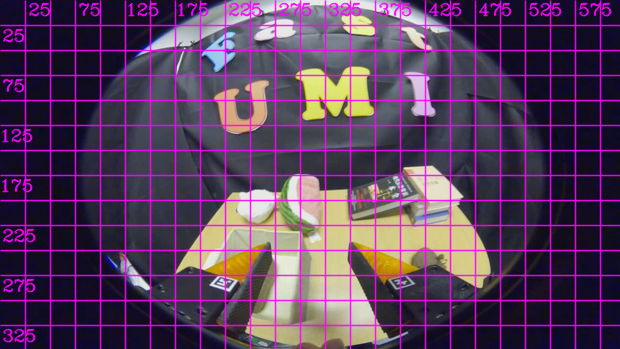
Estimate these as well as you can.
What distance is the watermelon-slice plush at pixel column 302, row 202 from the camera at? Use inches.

Roughly 19.8 inches.

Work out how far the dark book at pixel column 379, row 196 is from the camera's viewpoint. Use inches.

I'd estimate 21.3 inches.

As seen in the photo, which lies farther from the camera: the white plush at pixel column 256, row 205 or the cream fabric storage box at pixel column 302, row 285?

The white plush, I'd say.

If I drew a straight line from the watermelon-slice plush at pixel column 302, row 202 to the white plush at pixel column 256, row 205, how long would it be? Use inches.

Best guess: 7.2 inches.

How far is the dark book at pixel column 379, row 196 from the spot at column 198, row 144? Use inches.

They're about 40.8 inches apart.

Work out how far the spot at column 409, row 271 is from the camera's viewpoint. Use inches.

The depth is 2.9 inches.

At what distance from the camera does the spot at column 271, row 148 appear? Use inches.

Its depth is about 30.6 inches.

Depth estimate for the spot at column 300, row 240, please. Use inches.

The depth is 12.2 inches.

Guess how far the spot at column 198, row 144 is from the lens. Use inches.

Looks like 29.7 inches.

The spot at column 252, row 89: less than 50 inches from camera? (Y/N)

Y

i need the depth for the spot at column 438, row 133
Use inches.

That's 26.1 inches.

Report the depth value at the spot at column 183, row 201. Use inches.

Its depth is about 27.8 inches.

